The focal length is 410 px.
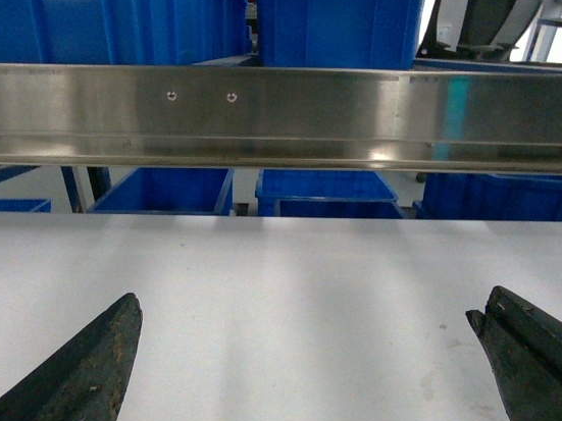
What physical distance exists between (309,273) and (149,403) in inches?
7.58

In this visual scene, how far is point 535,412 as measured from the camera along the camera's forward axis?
0.09 m

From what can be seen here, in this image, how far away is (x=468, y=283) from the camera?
0.41 m

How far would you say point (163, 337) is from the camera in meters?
0.34

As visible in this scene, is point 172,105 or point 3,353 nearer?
point 3,353

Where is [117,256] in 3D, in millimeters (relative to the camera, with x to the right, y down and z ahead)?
(-172, 49, 433)

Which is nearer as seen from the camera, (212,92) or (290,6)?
(212,92)

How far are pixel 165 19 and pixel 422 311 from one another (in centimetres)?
40.6

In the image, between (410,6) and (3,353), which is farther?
(410,6)

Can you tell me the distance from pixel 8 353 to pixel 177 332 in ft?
0.43

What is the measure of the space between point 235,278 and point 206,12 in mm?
485

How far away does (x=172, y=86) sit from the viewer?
0.39 metres

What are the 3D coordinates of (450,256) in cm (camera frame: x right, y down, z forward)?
(18.4, 5.1, 45.0)

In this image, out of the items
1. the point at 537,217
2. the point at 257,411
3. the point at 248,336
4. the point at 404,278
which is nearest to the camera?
the point at 257,411

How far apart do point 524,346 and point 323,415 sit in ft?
0.75

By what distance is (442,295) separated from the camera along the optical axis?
396 mm

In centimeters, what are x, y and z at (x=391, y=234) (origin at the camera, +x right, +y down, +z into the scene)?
(12.8, 2.9, 48.3)

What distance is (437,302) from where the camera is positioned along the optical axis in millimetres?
387

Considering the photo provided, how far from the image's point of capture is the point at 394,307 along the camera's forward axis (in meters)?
0.38

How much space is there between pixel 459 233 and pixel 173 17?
414 mm

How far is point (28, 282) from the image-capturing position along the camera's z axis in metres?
0.40

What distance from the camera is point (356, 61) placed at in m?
0.85

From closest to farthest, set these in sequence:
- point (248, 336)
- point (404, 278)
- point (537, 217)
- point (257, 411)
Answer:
point (257, 411) < point (248, 336) < point (404, 278) < point (537, 217)
